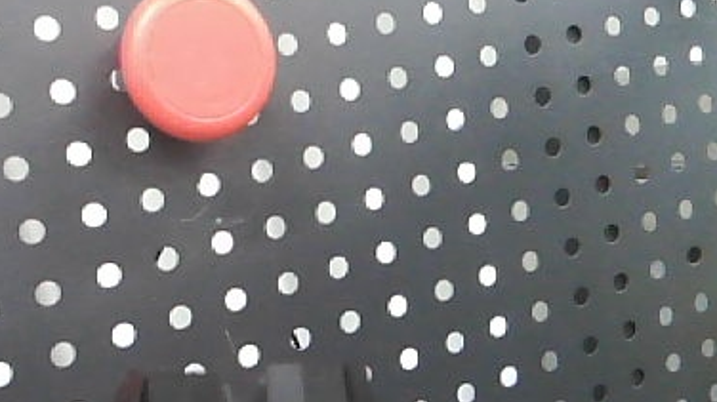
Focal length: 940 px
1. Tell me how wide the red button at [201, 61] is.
Maybe 4.1 centimeters.
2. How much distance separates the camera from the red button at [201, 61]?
It's 23.2 centimeters away.
